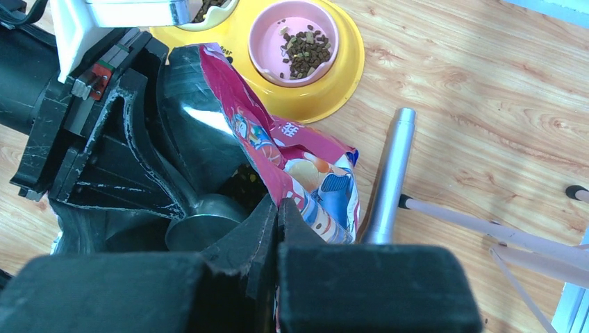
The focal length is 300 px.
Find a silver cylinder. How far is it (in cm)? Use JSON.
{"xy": [377, 235], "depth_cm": 39.5}
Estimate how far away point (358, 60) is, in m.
0.454
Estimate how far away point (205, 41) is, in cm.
43.9
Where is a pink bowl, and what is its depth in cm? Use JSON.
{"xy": [264, 26], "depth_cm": 43.8}
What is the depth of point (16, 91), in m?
0.143
